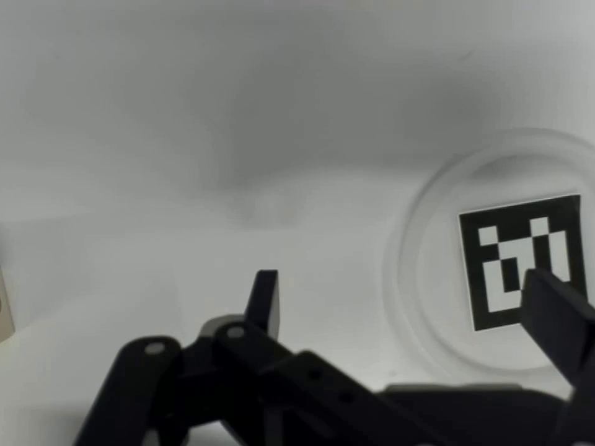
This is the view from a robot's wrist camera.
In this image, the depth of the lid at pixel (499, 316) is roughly 207 millimeters.
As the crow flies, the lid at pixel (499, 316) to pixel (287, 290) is 99 millimeters.
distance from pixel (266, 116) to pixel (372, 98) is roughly 47 millimeters
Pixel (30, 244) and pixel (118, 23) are 102 millimeters apart.
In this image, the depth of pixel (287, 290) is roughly 205 millimeters.
